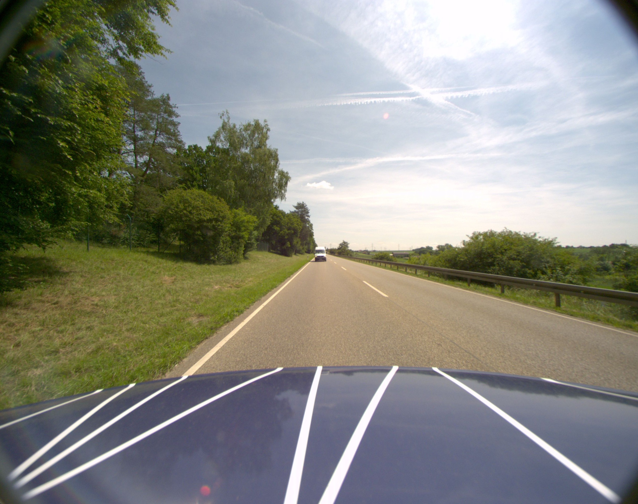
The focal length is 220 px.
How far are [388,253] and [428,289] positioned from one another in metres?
27.7

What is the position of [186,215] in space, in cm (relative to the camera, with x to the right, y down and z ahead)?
(-932, -272, 1563)

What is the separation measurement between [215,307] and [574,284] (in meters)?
14.9

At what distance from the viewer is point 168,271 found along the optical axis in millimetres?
13036

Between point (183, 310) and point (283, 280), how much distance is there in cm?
628

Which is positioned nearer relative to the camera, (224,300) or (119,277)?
(224,300)

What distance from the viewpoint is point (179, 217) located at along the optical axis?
16.2 m

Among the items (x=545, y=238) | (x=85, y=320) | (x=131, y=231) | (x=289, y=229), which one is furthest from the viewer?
(x=289, y=229)

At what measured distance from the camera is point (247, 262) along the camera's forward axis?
2627 cm

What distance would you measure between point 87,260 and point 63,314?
632cm

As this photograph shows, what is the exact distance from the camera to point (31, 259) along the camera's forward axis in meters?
8.82

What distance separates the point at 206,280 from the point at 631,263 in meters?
16.4

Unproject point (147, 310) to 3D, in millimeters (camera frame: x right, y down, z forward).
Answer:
(-5272, 1707, 6819)

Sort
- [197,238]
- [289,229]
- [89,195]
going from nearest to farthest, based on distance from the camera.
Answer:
[89,195] → [197,238] → [289,229]

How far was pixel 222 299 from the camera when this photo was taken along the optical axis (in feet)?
27.0

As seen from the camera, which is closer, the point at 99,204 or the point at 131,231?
the point at 99,204

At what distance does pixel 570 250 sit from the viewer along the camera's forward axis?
12600 millimetres

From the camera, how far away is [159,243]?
25.4 meters

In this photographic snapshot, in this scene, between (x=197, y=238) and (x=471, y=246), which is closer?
(x=471, y=246)

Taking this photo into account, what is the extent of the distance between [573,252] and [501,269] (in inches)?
181

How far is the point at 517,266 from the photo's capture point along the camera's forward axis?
450 inches

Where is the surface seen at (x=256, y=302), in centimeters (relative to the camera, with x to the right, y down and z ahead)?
(-211, 159, 742)

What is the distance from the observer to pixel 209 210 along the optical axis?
16.9m
